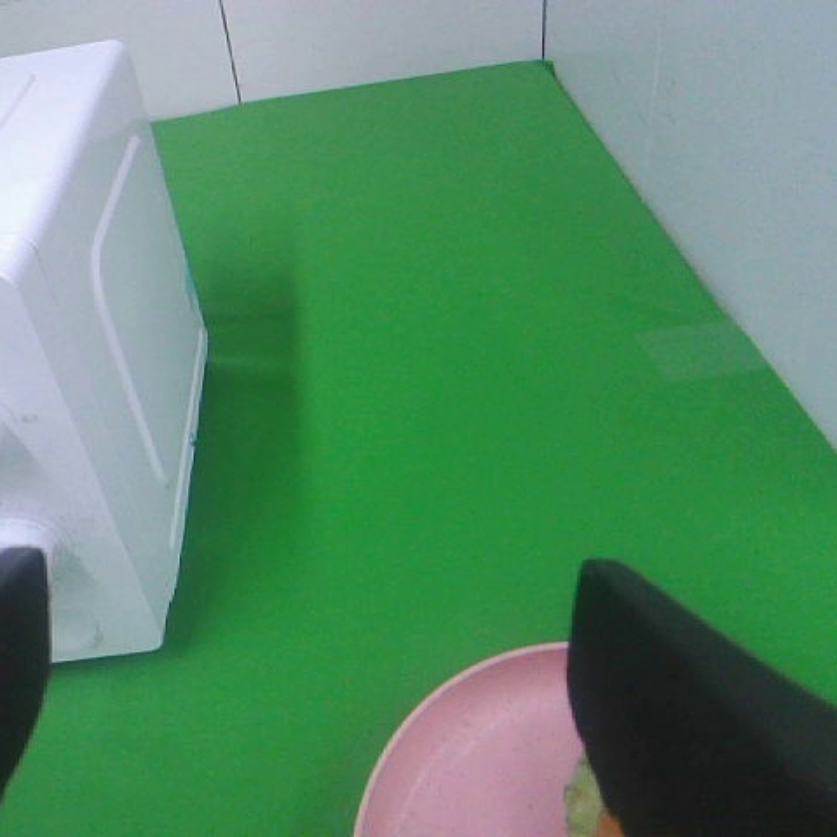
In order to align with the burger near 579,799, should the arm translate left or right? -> right
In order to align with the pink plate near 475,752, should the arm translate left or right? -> right
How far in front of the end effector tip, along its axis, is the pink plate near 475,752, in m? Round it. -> 0.20m
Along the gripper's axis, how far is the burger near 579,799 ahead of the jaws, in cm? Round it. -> 17cm
